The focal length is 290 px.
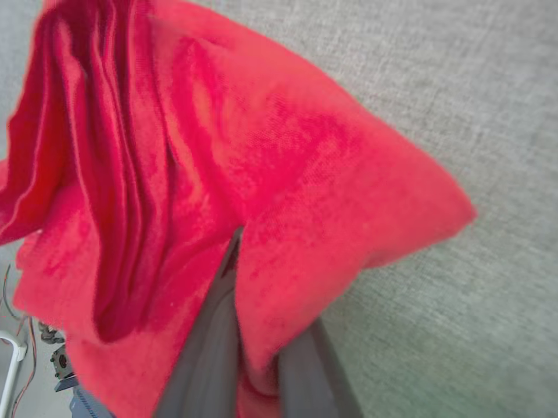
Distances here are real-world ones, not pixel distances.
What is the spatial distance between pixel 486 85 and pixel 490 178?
0.03m

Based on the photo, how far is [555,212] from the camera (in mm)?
80

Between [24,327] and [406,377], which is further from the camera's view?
[24,327]

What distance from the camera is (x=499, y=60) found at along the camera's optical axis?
8.6 centimetres

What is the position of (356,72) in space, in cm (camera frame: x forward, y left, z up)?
(10.0, -2.6, 4.7)

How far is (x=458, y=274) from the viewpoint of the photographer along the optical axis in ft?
0.29

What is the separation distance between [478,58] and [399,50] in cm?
2.2

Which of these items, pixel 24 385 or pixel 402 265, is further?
pixel 24 385

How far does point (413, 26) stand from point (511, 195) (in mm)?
59

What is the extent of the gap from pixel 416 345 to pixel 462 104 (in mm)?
74

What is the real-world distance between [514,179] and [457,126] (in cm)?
2.1

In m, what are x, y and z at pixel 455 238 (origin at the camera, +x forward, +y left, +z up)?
(0.088, -0.051, -0.009)

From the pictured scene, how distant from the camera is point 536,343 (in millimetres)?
81

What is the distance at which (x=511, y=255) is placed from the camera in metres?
0.08

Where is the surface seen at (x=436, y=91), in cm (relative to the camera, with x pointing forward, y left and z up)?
(9.1, -4.7, 3.6)

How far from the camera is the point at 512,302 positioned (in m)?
0.08

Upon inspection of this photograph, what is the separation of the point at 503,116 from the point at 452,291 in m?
0.05

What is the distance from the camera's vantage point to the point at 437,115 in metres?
0.09

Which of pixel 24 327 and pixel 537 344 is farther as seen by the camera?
pixel 24 327

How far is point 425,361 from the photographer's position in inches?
3.61

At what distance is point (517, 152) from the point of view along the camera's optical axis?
8.4 centimetres
